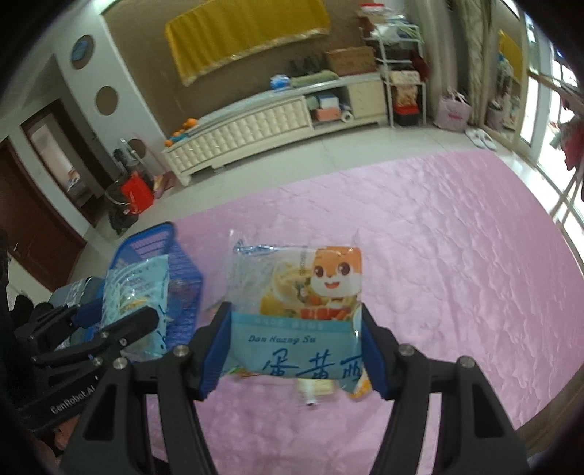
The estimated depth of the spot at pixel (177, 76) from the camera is 117.9 cm.
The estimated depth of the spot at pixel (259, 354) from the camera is 9.6 cm.
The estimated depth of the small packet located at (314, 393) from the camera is 23.7 cm.
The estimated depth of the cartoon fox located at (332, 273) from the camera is 10.5 cm.
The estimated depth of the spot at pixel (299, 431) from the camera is 20.8 cm.
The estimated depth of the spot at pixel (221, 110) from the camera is 139.4 cm.
